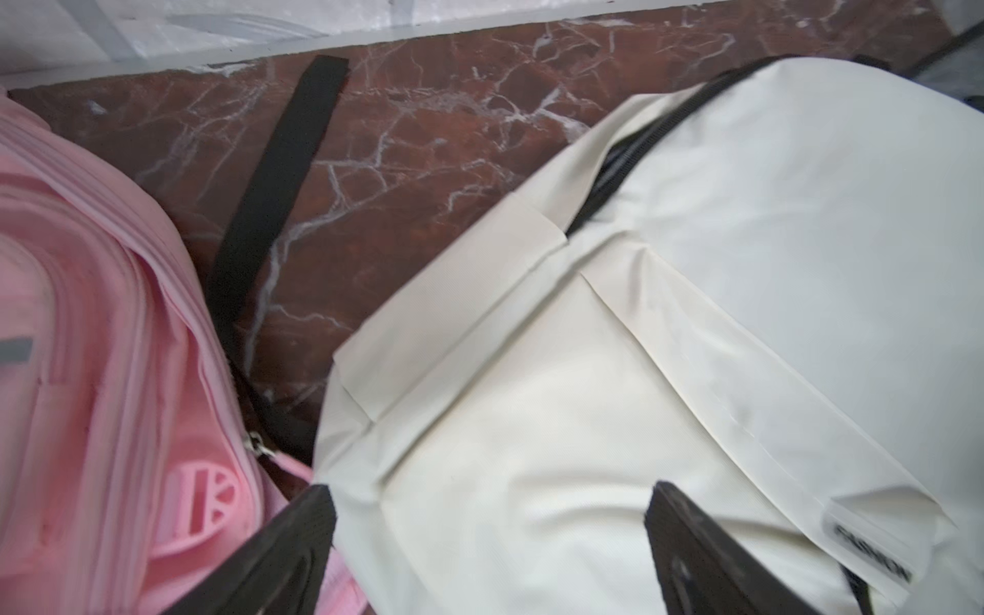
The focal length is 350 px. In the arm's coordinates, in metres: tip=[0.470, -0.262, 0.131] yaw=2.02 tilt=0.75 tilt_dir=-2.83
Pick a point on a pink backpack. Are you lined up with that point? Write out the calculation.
Pink backpack: pixel (138, 492)
Where the gripper would land if it went straight down: (471, 463)
Offset right in the picture ≈ -0.141 m
Offset up in the picture ≈ -0.009 m
Picture right, in the arm's axes = (cos(yaw), sin(yaw)) = (cos(2.02), sin(2.02)) = (-0.434, 0.901)
Picture up, in the arm's axes = (-sin(yaw), cos(yaw)) = (-0.901, -0.434)
Move = offset right × picture right + offset up × picture up = -0.141 × (-0.434, 0.901) + (-0.009) × (-0.901, -0.434) = (0.069, -0.123) m
Goal = tip + move = (0.470, -0.262) + (0.069, -0.123) = (0.539, -0.385) m
Length of the move = √(0.069² + (-0.123)²) = 0.141 m
Lined up (within 0.02 m)? 0.141 ≥ 0.02, so no
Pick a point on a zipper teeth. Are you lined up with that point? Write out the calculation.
Zipper teeth: pixel (613, 176)
Where the gripper would land if it went straight down: (471, 463)
Offset right in the picture ≈ 0.092 m
Offset up in the picture ≈ 0.160 m
Picture right, in the arm's axes = (cos(yaw), sin(yaw)) = (cos(2.02), sin(2.02)) = (-0.434, 0.901)
Picture up, in the arm's axes = (-sin(yaw), cos(yaw)) = (-0.901, -0.434)
Move = offset right × picture right + offset up × picture up = 0.092 × (-0.434, 0.901) + 0.160 × (-0.901, -0.434) = (-0.184, 0.013) m
Goal = tip + move = (0.470, -0.262) + (-0.184, 0.013) = (0.286, -0.249) m
Length of the move = √((-0.184)² + 0.013²) = 0.184 m
Lined up (within 0.02 m)? 0.184 ≥ 0.02, so no
